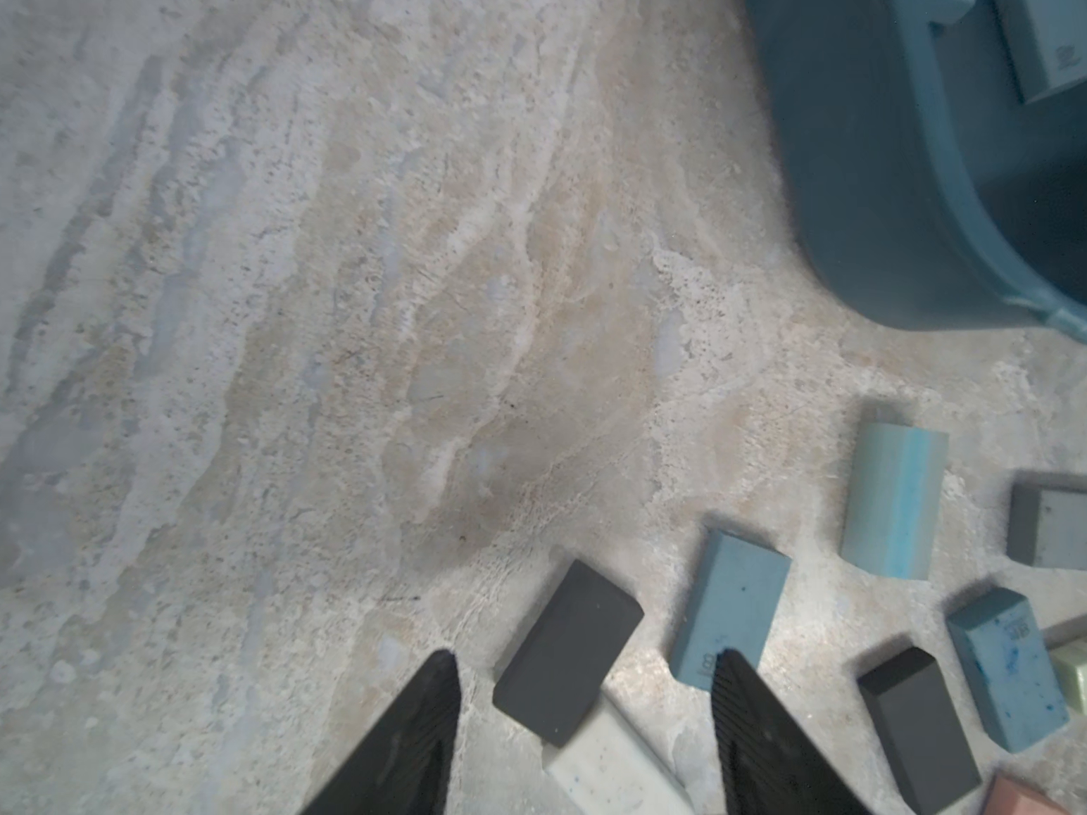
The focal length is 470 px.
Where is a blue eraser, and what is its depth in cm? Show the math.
Position in the image: (741, 573)
Edge pixels: (689, 602), (769, 628)
Size in the image = √((769 - 689)² + (628 - 602)²) = 84 px
True size ≈ 2.6 cm
Depth = focal length × true size / size in the image = 470 × 2.6 / 84 = 14.5 cm
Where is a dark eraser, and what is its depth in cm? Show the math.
Position in the image: (586, 623)
Edge pixels: (530, 630), (604, 676)
Size in the image = √((604 - 530)² + (676 - 630)²) = 87 px
True size ≈ 2.5 cm
Depth = focal length × true size / size in the image = 470 × 2.5 / 87 = 13.5 cm
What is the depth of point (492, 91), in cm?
14.1
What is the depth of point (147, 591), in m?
0.132
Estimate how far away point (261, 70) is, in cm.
13.3
